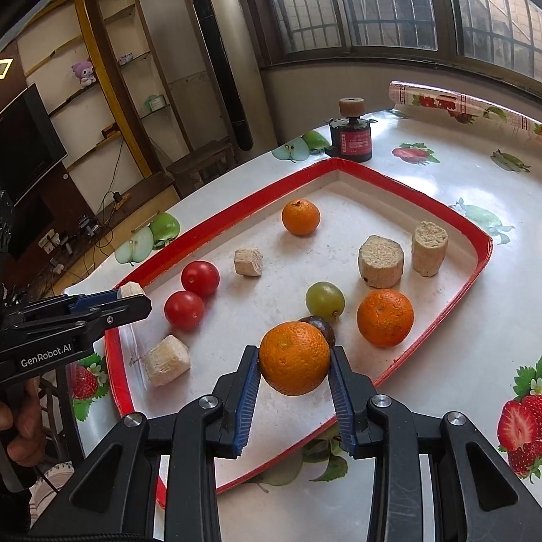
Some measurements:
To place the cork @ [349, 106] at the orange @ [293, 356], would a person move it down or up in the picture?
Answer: down
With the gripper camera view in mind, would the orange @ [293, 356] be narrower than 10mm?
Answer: nope
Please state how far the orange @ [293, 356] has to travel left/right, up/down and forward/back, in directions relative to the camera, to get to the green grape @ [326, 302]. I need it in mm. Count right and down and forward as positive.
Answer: [+21, -19, +62]
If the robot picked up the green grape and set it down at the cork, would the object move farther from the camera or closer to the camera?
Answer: farther
